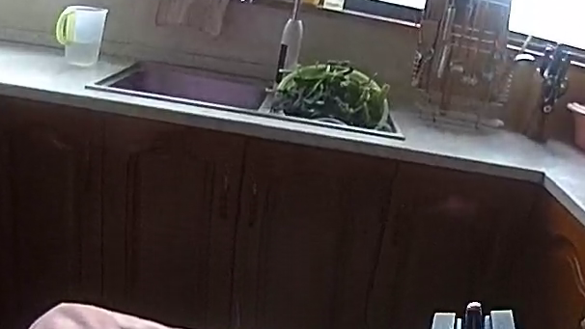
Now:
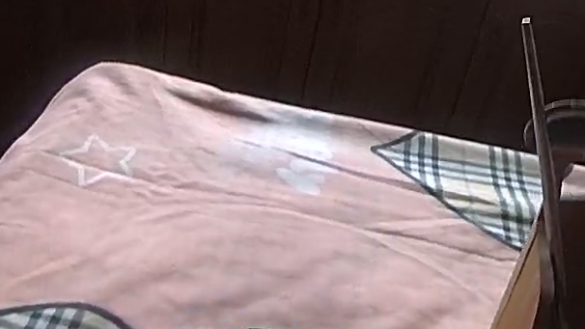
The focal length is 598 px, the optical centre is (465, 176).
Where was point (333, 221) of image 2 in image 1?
out of view
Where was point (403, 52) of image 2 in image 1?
[318, 247]
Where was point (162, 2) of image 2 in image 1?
[96, 208]
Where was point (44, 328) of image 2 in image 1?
out of view
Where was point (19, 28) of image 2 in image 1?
out of view
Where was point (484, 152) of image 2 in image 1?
out of view
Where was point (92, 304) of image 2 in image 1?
out of view
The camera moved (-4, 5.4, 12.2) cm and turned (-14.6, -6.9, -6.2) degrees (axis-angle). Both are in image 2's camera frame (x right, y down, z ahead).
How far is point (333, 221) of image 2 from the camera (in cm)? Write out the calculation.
Same point in image 1: out of view, so can't triangulate
Depth ≈ 41.0 cm
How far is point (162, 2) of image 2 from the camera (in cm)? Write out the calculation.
Same point in image 1: (96, 208)
Lens distortion: too large to triangulate
Depth ≈ 116.8 cm
